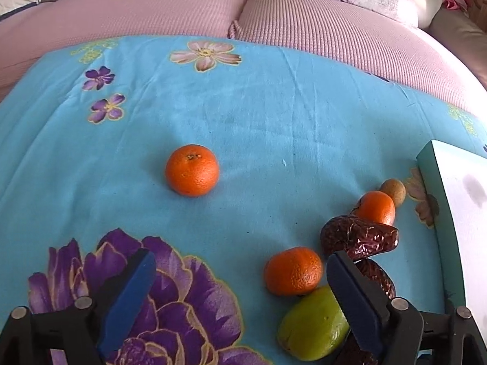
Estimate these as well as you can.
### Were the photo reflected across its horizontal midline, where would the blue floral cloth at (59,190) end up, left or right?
left

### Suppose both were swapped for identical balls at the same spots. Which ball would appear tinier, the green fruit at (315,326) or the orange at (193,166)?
the orange

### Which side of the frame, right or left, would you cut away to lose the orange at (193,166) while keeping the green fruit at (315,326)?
left

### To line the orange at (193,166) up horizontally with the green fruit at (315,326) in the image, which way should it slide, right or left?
right

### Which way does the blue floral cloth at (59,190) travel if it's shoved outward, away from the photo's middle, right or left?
left

